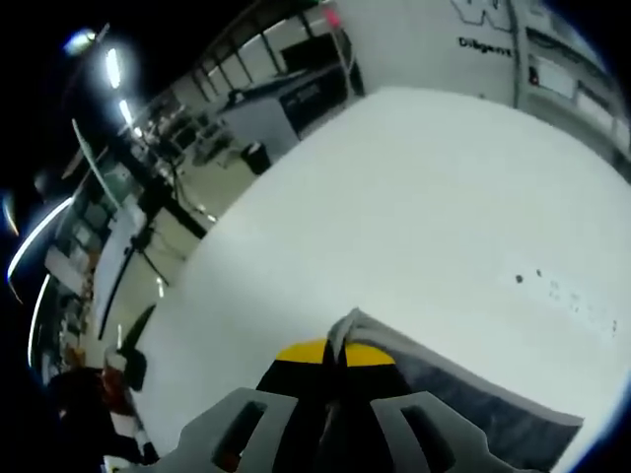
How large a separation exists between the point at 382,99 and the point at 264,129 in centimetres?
167.2

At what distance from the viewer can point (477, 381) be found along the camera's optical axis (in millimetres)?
119

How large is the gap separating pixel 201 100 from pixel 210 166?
6.388 ft

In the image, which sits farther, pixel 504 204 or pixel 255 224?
pixel 255 224

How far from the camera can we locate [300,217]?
0.302 metres

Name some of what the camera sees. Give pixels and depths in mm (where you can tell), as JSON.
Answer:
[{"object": "towel", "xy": [473, 404]}, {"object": "white table", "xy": [394, 217], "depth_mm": 251}]

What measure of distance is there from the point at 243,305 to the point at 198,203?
95.07 inches

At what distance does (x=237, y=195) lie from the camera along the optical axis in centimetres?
186.0

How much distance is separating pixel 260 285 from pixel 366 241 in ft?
0.468

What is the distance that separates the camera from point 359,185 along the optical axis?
0.995 feet

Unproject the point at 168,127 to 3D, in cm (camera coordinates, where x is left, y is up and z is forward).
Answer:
(276.4, 203.7, 232.9)

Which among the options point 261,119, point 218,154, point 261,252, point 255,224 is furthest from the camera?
point 218,154

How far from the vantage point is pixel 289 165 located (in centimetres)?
40.6

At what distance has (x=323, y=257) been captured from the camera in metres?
0.250

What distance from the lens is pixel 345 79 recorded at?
172.6 centimetres

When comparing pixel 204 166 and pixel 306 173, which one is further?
pixel 204 166

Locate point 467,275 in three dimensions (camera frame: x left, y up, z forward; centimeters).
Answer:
(-14.3, -3.0, 18.1)

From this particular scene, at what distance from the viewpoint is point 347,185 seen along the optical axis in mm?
312
